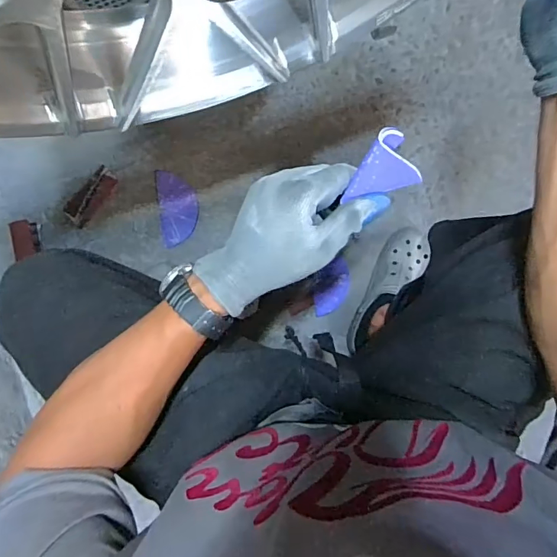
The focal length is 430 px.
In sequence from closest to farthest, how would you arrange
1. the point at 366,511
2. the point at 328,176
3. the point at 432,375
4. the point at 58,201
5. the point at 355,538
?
the point at 355,538 → the point at 366,511 → the point at 328,176 → the point at 432,375 → the point at 58,201

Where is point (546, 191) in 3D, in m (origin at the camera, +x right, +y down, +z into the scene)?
(0.215, -0.070, 0.343)

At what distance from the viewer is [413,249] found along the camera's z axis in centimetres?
80.8

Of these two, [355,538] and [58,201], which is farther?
[58,201]

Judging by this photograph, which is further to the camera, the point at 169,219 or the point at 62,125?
the point at 169,219

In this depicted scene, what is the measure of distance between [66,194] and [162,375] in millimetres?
596

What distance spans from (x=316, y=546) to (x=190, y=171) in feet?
2.328

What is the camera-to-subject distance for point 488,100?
0.858m

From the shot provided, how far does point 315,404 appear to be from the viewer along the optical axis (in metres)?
0.493

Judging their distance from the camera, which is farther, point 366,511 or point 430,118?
point 430,118

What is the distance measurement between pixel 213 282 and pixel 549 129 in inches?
11.42

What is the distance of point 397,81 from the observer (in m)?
0.858

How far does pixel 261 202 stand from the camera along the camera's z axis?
349 mm

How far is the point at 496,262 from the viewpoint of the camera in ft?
1.403

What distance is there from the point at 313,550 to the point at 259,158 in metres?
0.717

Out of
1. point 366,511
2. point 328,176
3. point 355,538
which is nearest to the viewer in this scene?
point 355,538

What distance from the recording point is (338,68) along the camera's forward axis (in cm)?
84.7

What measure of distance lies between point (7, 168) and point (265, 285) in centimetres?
69.7

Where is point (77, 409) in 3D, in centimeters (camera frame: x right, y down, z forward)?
(-16.6, 10.8, 35.4)

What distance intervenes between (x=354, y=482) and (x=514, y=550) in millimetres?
125

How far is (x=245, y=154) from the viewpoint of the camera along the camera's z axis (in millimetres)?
848

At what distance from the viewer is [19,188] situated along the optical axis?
806 mm

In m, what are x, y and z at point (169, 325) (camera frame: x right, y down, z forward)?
(-0.091, 0.039, 0.358)
